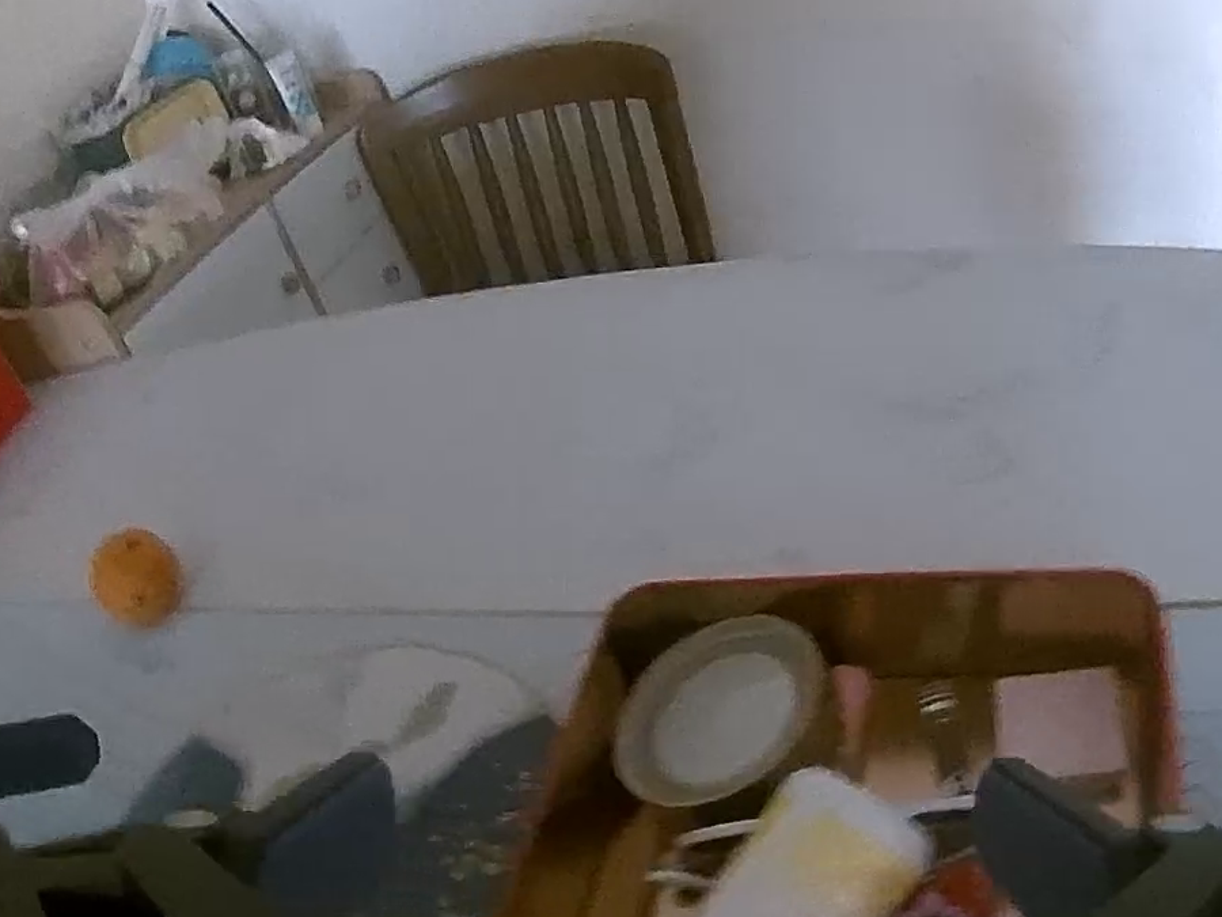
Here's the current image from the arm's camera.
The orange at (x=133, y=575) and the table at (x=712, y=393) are 33.3cm apart.
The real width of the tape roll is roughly 7.8cm.
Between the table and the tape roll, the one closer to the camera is the tape roll.
